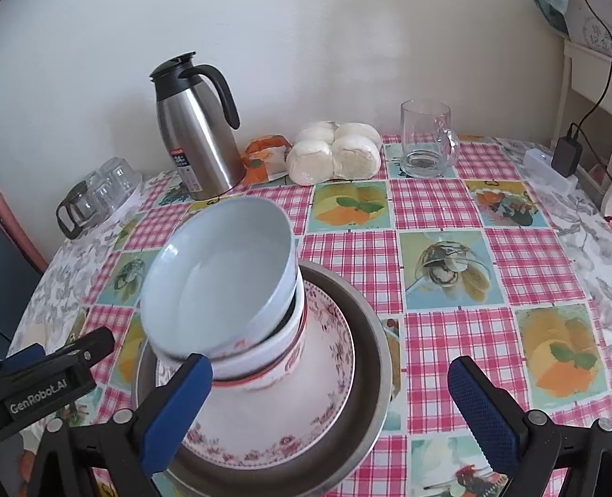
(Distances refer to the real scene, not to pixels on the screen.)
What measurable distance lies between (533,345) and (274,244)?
27.2 centimetres

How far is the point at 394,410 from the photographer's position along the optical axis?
21.0 cm

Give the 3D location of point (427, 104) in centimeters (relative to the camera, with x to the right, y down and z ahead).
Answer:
(19.5, -24.5, 39.8)

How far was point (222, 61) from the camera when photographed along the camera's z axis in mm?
503

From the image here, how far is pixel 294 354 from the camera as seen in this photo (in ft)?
0.602

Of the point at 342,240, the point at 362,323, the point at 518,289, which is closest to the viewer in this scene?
the point at 362,323

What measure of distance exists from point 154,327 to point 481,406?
6.81 inches

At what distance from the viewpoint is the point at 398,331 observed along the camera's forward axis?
0.263m

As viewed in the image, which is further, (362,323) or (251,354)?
(362,323)

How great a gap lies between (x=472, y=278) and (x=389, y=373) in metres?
0.174

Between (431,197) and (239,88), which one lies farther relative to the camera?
(239,88)

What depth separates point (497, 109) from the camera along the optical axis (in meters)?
0.485

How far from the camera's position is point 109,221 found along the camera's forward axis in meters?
0.571

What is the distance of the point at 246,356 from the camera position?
0.471ft

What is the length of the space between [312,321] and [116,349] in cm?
29.6

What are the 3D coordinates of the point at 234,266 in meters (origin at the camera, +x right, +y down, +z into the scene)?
(-0.049, 0.012, 0.190)

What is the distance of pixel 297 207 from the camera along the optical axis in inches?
16.90

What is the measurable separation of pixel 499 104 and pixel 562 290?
1.548 ft

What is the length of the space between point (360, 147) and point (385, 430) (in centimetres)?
37.2

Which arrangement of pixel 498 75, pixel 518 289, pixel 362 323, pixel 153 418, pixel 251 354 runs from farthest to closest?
pixel 498 75
pixel 518 289
pixel 362 323
pixel 251 354
pixel 153 418

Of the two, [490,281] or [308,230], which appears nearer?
[490,281]

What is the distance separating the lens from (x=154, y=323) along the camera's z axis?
0.512 feet

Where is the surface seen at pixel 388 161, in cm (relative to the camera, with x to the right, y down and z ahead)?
(14.7, -16.1, 48.4)
